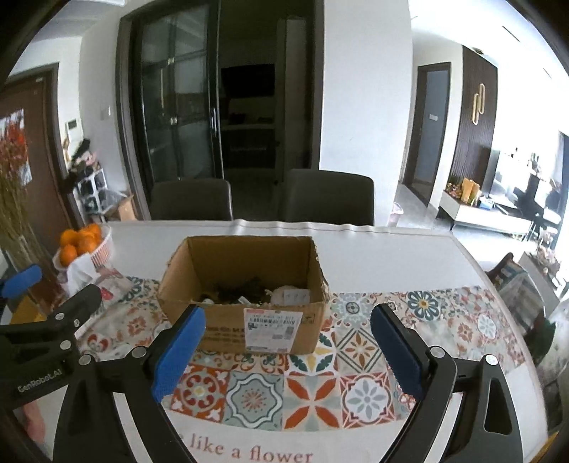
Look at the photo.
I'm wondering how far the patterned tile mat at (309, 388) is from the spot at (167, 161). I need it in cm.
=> 186 cm.
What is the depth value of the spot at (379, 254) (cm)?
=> 59 cm.
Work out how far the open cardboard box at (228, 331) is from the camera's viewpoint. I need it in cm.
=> 31 cm.
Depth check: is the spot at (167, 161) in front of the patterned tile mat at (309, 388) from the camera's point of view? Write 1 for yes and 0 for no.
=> 0
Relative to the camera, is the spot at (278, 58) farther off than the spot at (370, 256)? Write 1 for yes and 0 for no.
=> 1
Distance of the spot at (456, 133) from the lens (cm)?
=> 178 cm.
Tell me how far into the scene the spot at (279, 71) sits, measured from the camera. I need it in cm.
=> 125 cm.
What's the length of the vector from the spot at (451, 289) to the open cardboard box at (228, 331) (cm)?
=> 57 cm.
